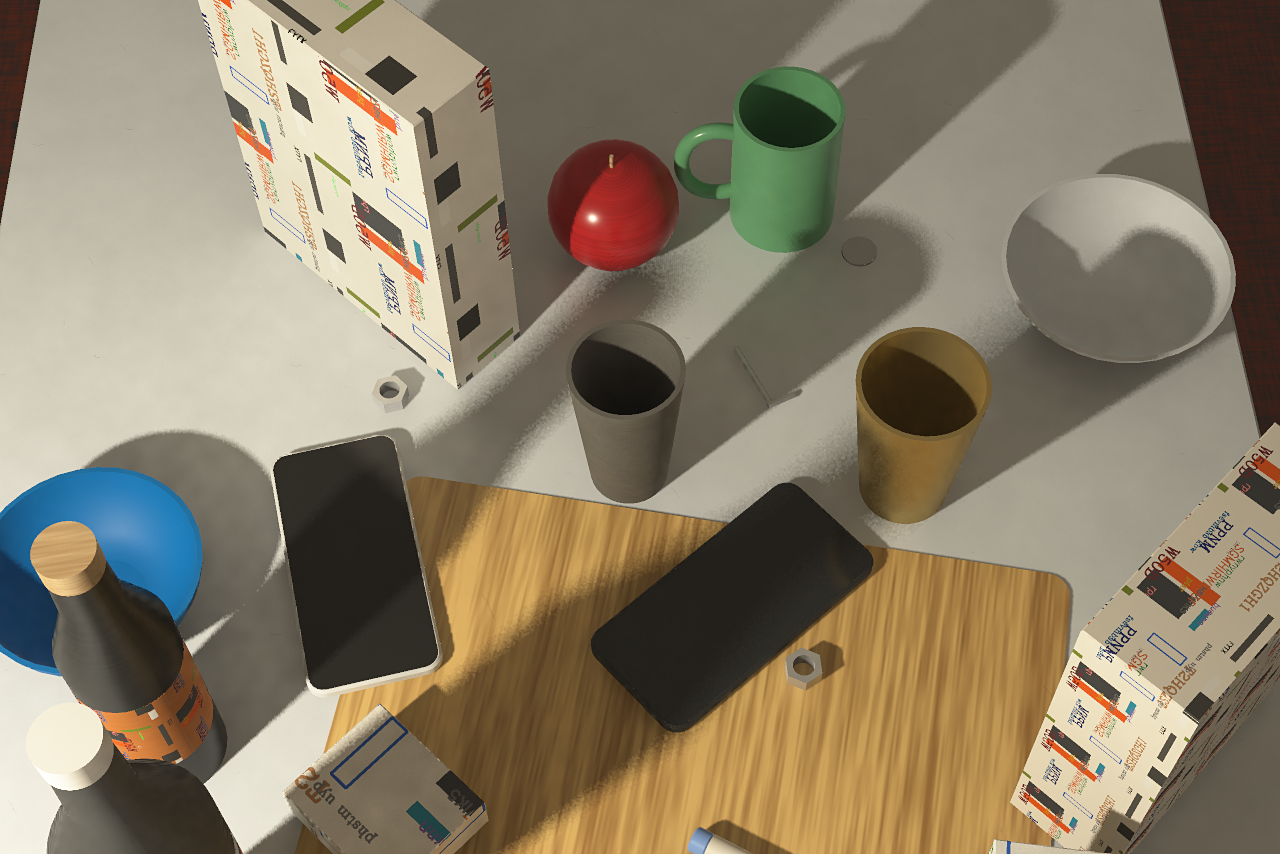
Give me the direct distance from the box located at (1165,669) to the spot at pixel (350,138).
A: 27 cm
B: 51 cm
B
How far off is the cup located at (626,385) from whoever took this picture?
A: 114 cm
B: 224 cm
A
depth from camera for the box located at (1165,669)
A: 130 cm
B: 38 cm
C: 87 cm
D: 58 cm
C
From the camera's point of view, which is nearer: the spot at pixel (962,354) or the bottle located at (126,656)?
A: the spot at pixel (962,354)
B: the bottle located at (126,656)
B
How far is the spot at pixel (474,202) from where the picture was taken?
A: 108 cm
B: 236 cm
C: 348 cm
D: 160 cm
A
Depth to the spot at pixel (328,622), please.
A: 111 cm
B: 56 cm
A
